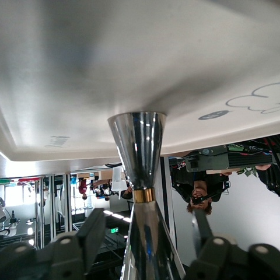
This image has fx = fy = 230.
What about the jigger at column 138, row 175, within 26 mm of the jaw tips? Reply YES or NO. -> NO
